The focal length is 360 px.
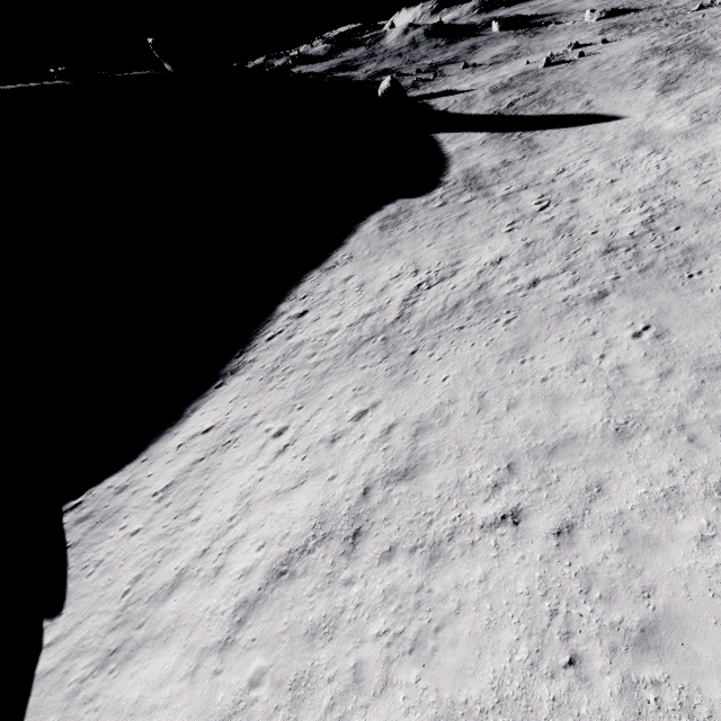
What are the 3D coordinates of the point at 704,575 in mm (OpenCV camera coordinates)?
(6399, 3990, 6703)

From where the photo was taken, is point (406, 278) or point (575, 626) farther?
point (406, 278)

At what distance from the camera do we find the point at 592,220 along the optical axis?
18.8 m

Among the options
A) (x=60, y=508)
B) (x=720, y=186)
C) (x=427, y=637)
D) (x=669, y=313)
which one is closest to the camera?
(x=427, y=637)

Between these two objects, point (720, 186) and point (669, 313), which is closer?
point (669, 313)

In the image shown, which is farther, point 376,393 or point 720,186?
point 720,186

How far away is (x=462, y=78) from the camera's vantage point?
6838 cm

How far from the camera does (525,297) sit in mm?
15273

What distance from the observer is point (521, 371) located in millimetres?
12188

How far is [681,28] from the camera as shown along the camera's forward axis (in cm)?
4619

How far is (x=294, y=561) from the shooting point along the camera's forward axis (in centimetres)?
995

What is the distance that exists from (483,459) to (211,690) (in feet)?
28.1

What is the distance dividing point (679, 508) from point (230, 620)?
10.9 metres

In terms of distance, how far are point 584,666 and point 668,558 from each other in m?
2.70

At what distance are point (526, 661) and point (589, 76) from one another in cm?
5438

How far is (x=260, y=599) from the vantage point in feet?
31.1

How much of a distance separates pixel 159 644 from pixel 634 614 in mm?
11104

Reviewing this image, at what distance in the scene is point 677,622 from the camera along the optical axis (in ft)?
20.8

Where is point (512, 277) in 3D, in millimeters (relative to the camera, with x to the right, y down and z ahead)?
(7086, -3872, 16859)

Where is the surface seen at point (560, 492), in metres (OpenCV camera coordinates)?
(4.84, 3.20, 8.73)

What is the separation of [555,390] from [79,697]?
1522 centimetres

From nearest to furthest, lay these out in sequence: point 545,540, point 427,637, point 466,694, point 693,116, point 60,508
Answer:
point 466,694 < point 427,637 < point 545,540 < point 60,508 < point 693,116

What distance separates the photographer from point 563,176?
2517cm
